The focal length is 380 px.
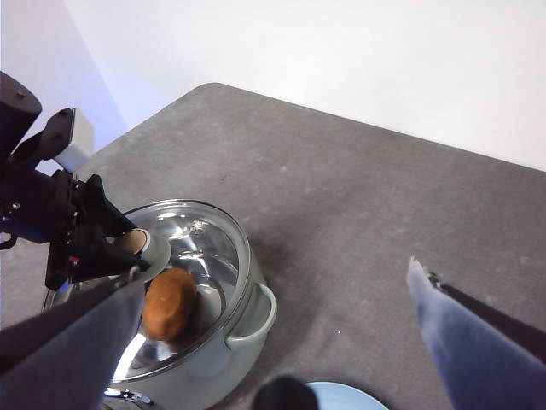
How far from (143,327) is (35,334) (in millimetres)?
452

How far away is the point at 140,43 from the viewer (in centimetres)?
110.1

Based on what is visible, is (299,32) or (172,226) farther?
(299,32)

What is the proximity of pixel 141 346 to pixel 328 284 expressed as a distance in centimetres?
26.3

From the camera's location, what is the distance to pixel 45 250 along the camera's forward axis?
67.8cm

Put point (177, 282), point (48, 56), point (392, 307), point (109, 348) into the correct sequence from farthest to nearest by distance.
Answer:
1. point (48, 56)
2. point (392, 307)
3. point (177, 282)
4. point (109, 348)

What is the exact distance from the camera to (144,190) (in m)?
0.756

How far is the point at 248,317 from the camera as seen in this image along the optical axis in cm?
41.7

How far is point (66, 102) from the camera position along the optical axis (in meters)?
1.231

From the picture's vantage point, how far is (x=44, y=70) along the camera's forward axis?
114.3 cm

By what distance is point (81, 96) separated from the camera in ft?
4.126

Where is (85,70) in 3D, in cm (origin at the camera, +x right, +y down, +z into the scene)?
(-62.0, -42.6, 123.6)

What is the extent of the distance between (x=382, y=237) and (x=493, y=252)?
152 mm

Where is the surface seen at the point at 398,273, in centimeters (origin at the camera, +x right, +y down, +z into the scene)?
(16.9, 9.9, 54.6)

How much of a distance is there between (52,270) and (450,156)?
2.086 ft

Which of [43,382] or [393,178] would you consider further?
[393,178]

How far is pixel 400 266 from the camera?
0.555 m

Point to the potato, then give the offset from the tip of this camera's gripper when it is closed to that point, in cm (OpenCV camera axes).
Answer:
(170,303), offset (-12.8, 9.1, 31.7)
